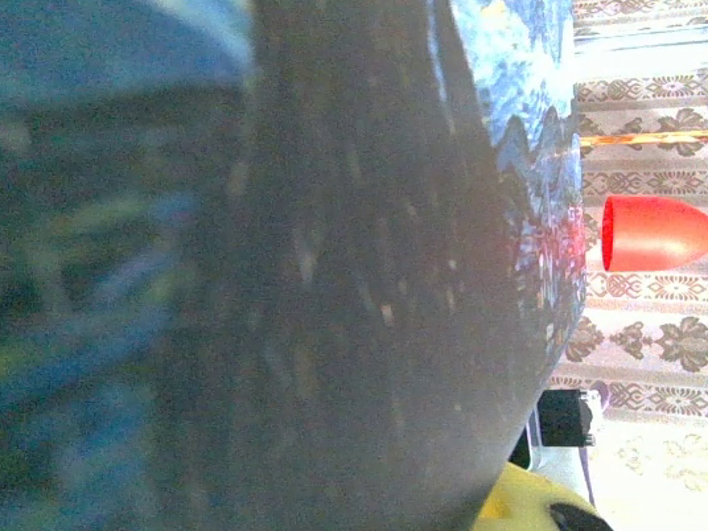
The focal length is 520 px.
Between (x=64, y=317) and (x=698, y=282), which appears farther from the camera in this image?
(x=698, y=282)

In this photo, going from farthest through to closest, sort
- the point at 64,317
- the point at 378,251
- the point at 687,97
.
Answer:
the point at 687,97 → the point at 378,251 → the point at 64,317

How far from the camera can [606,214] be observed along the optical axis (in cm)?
55.4

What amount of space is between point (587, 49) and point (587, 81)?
4.3 cm

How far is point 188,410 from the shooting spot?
38 mm

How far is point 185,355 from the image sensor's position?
0.124 ft

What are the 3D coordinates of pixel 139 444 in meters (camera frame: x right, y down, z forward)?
(-0.015, 0.012, 0.035)

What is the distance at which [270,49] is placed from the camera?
0.044 m

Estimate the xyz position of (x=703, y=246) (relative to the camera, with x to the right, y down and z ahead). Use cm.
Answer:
(35.7, -1.9, 52.2)

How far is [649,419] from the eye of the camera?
628 millimetres

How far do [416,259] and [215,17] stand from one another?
0.033 metres

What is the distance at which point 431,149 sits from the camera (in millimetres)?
64

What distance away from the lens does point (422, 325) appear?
61 millimetres

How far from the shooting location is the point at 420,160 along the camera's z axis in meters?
0.062

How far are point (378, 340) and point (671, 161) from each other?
76.8 centimetres

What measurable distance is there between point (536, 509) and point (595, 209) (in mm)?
713

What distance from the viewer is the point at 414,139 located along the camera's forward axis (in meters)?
0.061

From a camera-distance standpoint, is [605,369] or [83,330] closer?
[83,330]

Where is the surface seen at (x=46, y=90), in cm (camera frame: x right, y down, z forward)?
(-2.0, -1.1, 3.2)

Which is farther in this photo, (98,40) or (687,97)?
(687,97)

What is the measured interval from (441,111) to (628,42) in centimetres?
79.3

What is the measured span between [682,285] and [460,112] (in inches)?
27.65

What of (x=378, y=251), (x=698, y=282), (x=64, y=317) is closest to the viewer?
(x=64, y=317)
